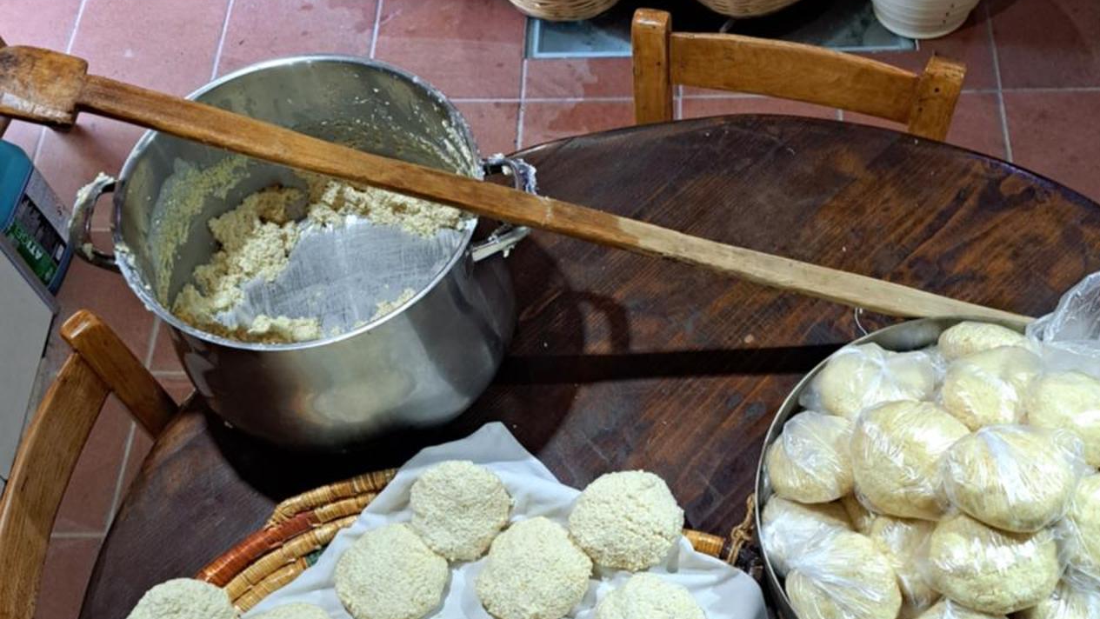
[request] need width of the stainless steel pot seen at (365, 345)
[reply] ~0.30 meters
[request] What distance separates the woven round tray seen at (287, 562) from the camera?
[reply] ~1.23 meters
